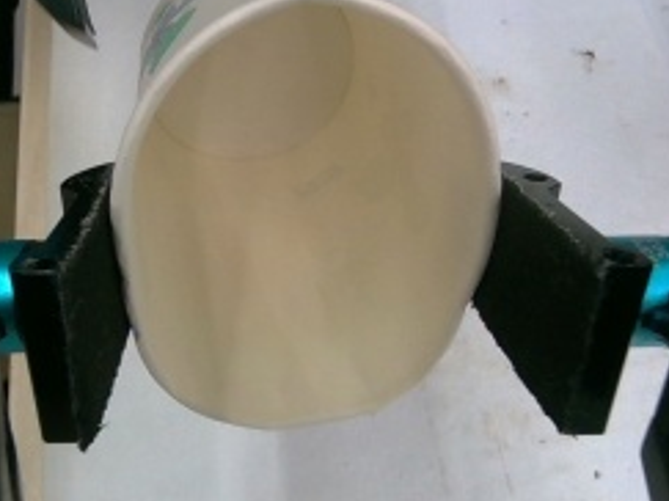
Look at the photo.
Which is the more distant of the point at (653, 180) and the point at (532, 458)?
the point at (653, 180)
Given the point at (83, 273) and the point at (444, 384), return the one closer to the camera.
the point at (83, 273)
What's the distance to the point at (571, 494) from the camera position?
22.7 cm
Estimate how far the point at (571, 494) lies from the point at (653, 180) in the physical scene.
14.3 cm
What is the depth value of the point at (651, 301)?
7.9 cm
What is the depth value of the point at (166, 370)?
8.9 cm
